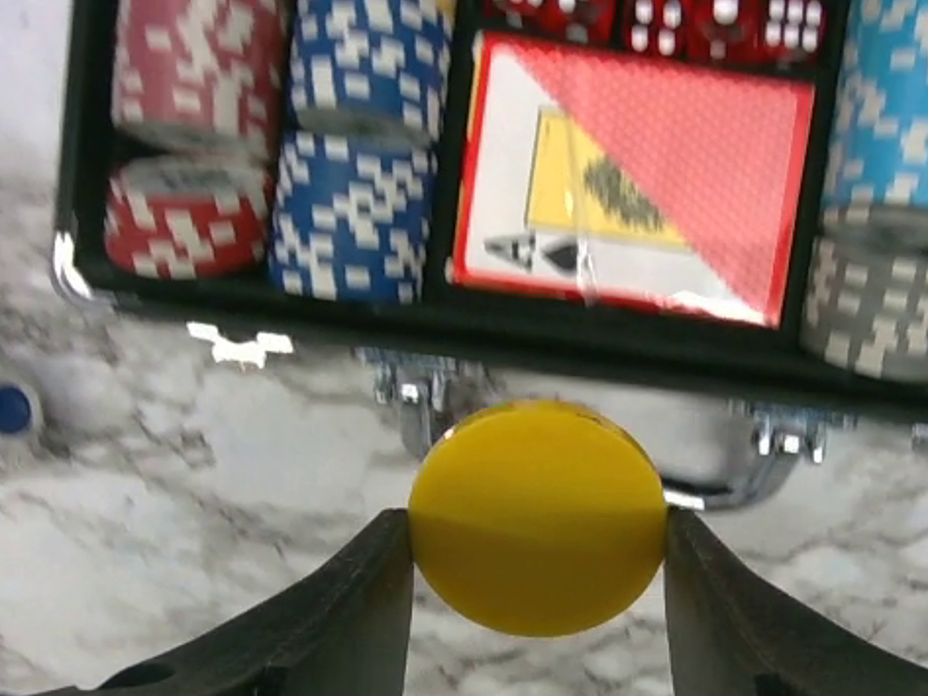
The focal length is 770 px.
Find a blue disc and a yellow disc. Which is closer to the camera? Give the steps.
Blue disc: at (354, 197), depth ≈ 18.8 cm
Yellow disc: at (536, 506), depth ≈ 14.7 cm
Compare the depths: 14.7 < 18.8
Answer: yellow disc
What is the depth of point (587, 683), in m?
0.248
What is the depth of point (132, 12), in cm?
18.4
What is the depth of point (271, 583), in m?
0.242
